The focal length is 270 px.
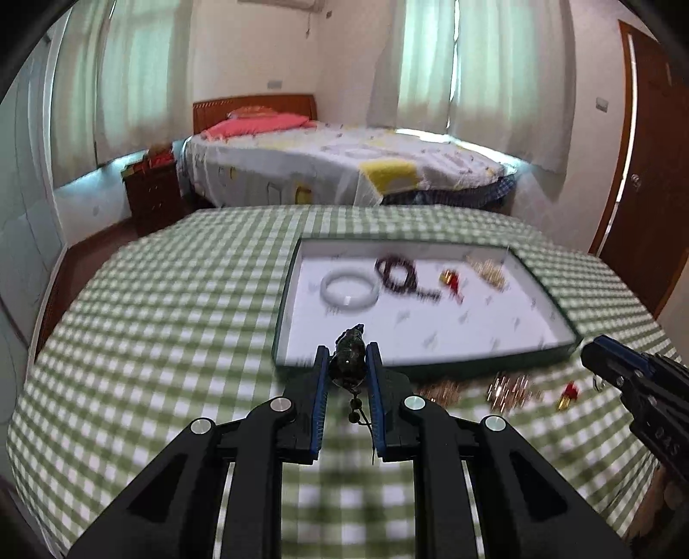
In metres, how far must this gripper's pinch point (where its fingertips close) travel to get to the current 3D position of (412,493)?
0.120

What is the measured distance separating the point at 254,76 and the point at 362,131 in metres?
1.427

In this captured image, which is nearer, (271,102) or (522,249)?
(522,249)

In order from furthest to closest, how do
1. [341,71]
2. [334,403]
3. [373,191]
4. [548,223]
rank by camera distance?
1. [341,71]
2. [548,223]
3. [373,191]
4. [334,403]

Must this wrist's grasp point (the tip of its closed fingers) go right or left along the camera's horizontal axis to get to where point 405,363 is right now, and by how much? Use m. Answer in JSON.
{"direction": "right", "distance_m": 0.044}

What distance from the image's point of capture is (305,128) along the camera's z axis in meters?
1.956

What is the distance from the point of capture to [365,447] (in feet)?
0.561

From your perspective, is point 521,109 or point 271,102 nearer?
point 521,109

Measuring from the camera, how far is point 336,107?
2.271 m

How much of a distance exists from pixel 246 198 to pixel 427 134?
4.803 ft

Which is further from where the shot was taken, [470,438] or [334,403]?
[334,403]

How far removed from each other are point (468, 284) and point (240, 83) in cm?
273.5

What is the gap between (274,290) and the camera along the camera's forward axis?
31.6 cm

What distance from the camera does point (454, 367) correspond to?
0.670 ft

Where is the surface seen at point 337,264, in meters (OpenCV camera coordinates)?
(-0.014, -0.032, 0.361)

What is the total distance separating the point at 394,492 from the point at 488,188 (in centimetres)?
143.0

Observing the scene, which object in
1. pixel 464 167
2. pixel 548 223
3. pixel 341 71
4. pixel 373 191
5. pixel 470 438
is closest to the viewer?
pixel 470 438

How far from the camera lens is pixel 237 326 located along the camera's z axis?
0.264 metres

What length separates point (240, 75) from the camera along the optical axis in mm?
1758

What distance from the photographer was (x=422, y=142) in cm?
135.3

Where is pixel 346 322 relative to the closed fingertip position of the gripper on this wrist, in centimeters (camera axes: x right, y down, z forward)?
(-0.1, 0.2, 14.4)

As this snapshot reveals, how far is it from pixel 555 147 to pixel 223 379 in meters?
1.894

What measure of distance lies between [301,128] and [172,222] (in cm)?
132.7

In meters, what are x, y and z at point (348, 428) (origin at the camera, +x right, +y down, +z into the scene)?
(0.000, 0.109, 0.184)

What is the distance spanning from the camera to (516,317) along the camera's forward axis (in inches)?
11.30

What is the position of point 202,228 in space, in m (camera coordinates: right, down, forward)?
(-0.289, -0.117, 0.458)

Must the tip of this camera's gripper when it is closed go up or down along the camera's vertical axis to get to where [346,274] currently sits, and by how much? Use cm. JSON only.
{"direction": "up", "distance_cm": 5.2}
